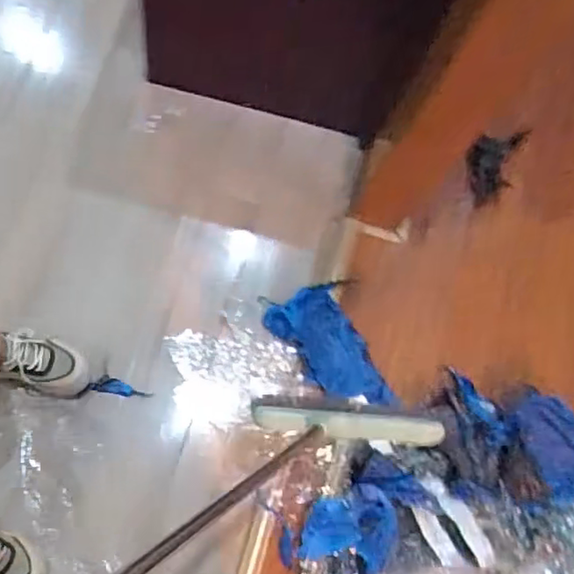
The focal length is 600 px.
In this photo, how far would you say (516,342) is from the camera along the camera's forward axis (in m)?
1.339

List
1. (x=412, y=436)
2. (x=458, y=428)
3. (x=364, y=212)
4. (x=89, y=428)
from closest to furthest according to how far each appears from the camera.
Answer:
(x=412, y=436) → (x=89, y=428) → (x=458, y=428) → (x=364, y=212)

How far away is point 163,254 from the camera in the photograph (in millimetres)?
1254

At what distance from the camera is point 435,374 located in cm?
129.5

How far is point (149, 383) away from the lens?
114.6 cm

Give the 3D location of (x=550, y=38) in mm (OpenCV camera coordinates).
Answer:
(496, -472, 1406)

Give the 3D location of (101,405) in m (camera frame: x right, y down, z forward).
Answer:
(-0.362, 0.228, 1.116)

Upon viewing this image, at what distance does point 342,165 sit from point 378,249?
189 mm

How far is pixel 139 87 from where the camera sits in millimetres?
1337

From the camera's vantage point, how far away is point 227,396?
3.805 feet

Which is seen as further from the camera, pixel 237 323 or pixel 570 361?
pixel 570 361

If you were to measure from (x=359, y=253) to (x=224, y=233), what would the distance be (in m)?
0.284

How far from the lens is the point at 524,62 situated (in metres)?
1.396

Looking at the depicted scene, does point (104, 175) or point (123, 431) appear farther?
point (104, 175)

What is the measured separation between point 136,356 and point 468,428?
0.650 m

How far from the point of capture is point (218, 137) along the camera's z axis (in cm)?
132.9

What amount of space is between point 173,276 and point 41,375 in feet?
1.146

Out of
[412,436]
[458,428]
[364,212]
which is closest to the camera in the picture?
[412,436]

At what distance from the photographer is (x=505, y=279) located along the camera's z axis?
1.367 meters

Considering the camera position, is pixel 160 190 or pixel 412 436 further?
pixel 160 190

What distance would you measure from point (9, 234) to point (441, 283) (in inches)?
36.03

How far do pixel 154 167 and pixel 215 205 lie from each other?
152mm

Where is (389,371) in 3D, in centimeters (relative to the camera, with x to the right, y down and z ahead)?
(20.1, 18.0, 129.3)
